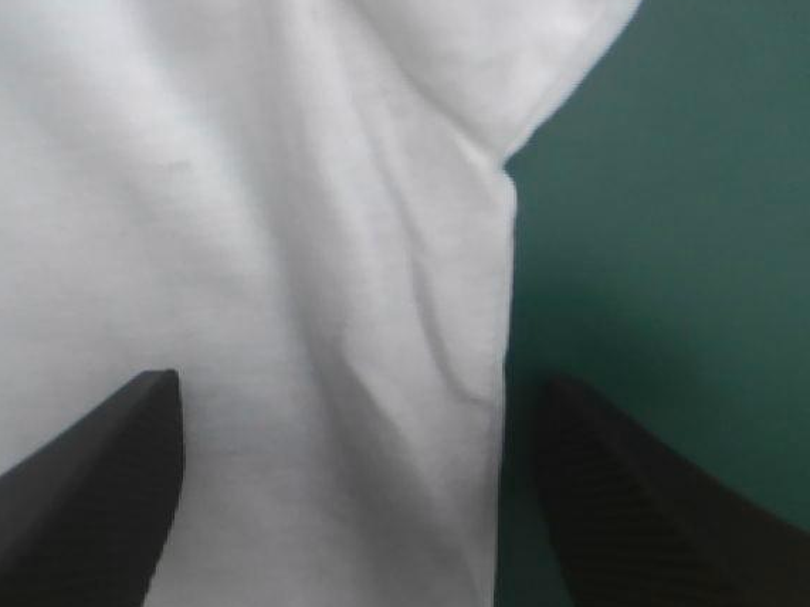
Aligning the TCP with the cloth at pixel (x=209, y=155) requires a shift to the left.
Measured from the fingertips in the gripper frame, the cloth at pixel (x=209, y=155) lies 2.7 cm left, 4.4 cm up and 1.7 cm forward.
